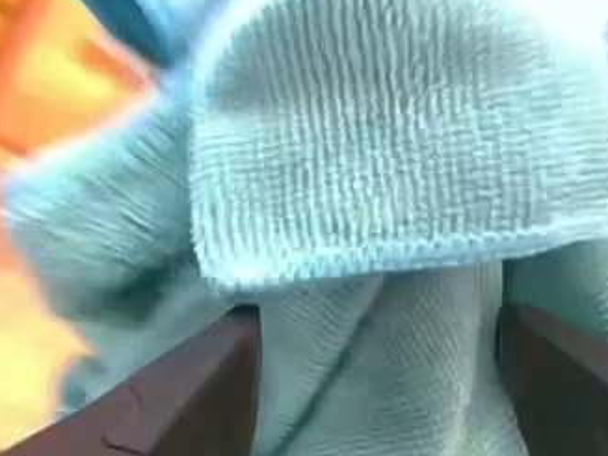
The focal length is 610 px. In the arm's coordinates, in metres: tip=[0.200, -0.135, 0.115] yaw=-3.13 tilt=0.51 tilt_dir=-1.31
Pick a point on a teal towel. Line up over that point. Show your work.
Teal towel: pixel (417, 170)
Going straight down, the gripper lands at: (391, 331)
Error right in the image ≈ 0.005 m
Error up in the image ≈ 0.026 m
Image right, in the arm's axes = (cos(yaw), sin(yaw)) = (cos(-3.13), sin(-3.13)) = (-1.000, -0.012)
Image up, in the arm's axes = (-sin(yaw), cos(yaw)) = (0.012, -1.000)
Move = error right × image right + error up × image up = 0.005 × (-1.000, -0.012) + 0.026 × (0.012, -1.000) = (-0.005, -0.026) m
Target = tip + move = (0.200, -0.135) + (-0.005, -0.026) = (0.195, -0.161) m
Length of the move = √((-0.005)² + (-0.026)²) = 0.026 m
Already lined up (within 0.02 m)? 0.026 ≥ 0.02, so no
